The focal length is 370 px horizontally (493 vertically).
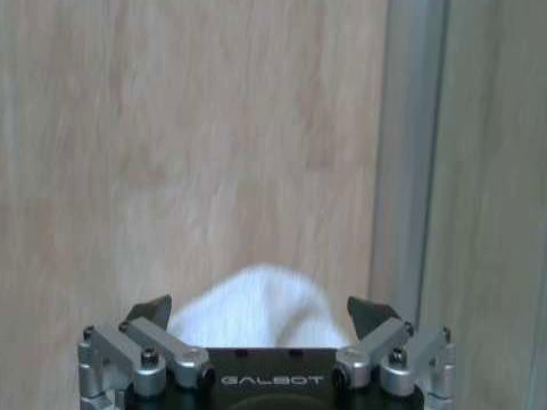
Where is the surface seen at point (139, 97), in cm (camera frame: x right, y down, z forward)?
(-9.7, -5.8, 25.7)

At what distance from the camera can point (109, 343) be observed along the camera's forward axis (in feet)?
0.443

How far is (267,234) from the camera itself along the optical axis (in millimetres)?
331

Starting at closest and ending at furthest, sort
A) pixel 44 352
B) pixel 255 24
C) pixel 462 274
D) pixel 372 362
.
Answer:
pixel 372 362 → pixel 44 352 → pixel 255 24 → pixel 462 274

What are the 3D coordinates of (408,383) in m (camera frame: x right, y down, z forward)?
(0.043, 0.043, 0.126)

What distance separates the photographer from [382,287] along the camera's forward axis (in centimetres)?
38.7

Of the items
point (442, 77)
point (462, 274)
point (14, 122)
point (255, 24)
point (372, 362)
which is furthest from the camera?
point (462, 274)

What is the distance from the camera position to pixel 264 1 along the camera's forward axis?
293 mm

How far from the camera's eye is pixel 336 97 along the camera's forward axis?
34.3 cm

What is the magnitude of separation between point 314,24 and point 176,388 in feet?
0.861

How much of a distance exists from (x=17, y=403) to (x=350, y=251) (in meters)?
0.298

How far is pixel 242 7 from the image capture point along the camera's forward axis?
28.5 centimetres

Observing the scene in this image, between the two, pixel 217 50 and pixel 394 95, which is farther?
pixel 394 95

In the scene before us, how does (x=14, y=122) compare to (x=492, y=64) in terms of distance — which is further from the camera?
(x=492, y=64)

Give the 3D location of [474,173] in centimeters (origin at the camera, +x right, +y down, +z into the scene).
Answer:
(20.1, -2.5, 39.0)

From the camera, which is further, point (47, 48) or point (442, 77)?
point (442, 77)

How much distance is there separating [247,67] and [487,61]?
0.239 m

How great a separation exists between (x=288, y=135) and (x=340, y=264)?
0.117 meters

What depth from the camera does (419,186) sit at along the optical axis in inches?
14.16

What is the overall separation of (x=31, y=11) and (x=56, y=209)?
9.7cm

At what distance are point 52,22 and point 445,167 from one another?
364 mm

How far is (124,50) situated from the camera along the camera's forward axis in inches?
9.71

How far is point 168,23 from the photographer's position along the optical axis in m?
0.259
